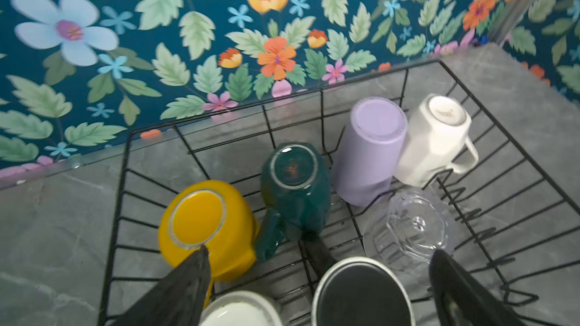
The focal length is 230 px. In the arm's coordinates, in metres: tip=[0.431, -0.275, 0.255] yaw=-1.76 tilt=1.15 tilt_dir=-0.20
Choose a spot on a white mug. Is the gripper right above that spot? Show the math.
White mug: at (439, 123)
Spot straight below the gripper: (315, 299)
Offset right in the picture ≈ 0.141 m
Offset up in the picture ≈ 0.153 m
Picture right, in the arm's axes = (cos(yaw), sin(yaw)) = (cos(-1.76), sin(-1.76)) = (-0.188, -0.982)
Picture up, in the arm's axes = (-sin(yaw), cos(yaw)) = (0.982, -0.188)
Move = offset right * picture right + offset up * picture up = 0.141 * (-0.188, -0.982) + 0.153 * (0.982, -0.188) = (0.124, -0.167) m
Target = tip + move = (0.431, -0.275) + (0.124, -0.167) = (0.555, -0.442) m
Length of the move = sqrt(0.124^2 + (-0.167)^2) = 0.208 m
Lined up (within 0.02 m)? 0.208 >= 0.02, so no
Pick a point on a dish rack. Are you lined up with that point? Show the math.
Dish rack: at (532, 247)
Spot straight below the gripper: (315, 299)
Offset right in the picture ≈ 0.306 m
Offset up in the picture ≈ 0.066 m
Picture right, in the arm's axes = (cos(yaw), sin(yaw)) = (cos(-1.76), sin(-1.76)) = (-0.188, -0.982)
Picture up, in the arm's axes = (-sin(yaw), cos(yaw)) = (0.982, -0.188)
Move = offset right * picture right + offset up * picture up = 0.306 * (-0.188, -0.982) + 0.066 * (0.982, -0.188) = (0.007, -0.313) m
Target = tip + move = (0.431, -0.275) + (0.007, -0.313) = (0.438, -0.588) m
Length of the move = sqrt(0.007^2 + (-0.313)^2) = 0.313 m
Lined up (within 0.02 m)? 0.313 >= 0.02, so no
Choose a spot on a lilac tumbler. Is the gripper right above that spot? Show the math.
Lilac tumbler: at (367, 155)
Spot straight below the gripper: (315, 299)
Offset right in the picture ≈ 0.053 m
Offset up in the picture ≈ 0.116 m
Picture right, in the arm's axes = (cos(yaw), sin(yaw)) = (cos(-1.76), sin(-1.76)) = (-0.188, -0.982)
Picture up, in the arm's axes = (-sin(yaw), cos(yaw)) = (0.982, -0.188)
Move = offset right * picture right + offset up * picture up = 0.053 * (-0.188, -0.982) + 0.116 * (0.982, -0.188) = (0.104, -0.074) m
Target = tip + move = (0.431, -0.275) + (0.104, -0.074) = (0.535, -0.349) m
Length of the move = sqrt(0.104^2 + (-0.074)^2) = 0.128 m
Lined up (within 0.02 m)? 0.128 >= 0.02, so no
